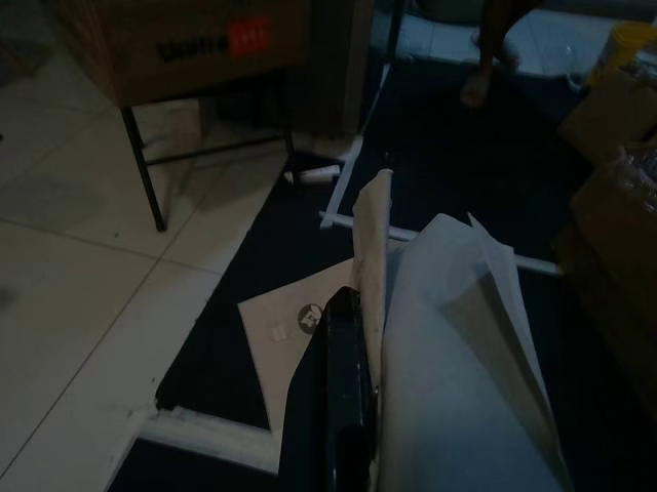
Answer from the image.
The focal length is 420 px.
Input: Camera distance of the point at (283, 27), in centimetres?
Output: Close to 86.5 cm.
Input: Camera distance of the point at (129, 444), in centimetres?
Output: Close to 73.3 cm.
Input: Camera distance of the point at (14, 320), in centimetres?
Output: Close to 88.5 cm.
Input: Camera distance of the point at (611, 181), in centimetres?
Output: Close to 82.8 cm.
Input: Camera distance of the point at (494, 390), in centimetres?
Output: Close to 8.3 cm.
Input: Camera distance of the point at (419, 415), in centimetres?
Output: Close to 7.3 cm.
